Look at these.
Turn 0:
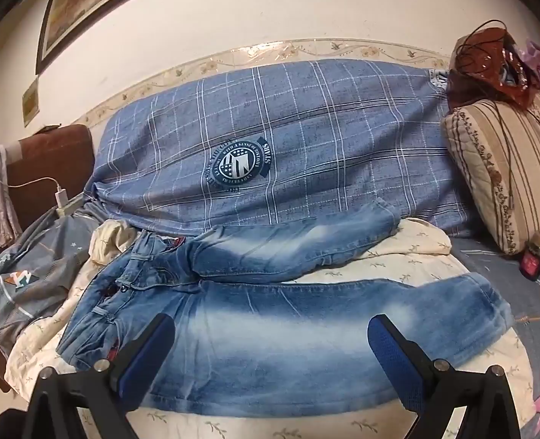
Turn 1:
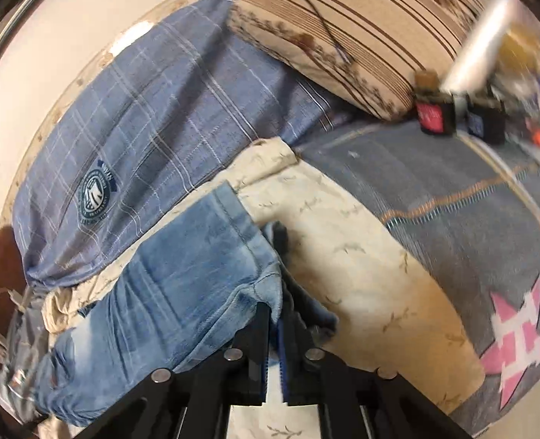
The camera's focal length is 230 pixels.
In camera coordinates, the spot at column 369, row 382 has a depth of 5.9 cm.
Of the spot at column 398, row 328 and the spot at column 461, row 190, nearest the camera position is the spot at column 398, row 328.
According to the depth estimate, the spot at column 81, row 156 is 43.8 cm from the camera.
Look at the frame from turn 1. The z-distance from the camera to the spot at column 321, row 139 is 38.8 cm.
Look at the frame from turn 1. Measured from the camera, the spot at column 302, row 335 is 8.6 cm away.
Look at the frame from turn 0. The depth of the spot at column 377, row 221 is 39.4 cm.
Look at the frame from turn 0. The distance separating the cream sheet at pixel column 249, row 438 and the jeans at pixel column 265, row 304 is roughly 18.0 cm.
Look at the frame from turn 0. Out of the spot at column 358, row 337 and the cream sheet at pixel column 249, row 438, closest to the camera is the cream sheet at pixel column 249, row 438.
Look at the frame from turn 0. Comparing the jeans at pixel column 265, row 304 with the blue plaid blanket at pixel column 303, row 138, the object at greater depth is the blue plaid blanket.
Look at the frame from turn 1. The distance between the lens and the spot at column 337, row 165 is 28.3 cm.
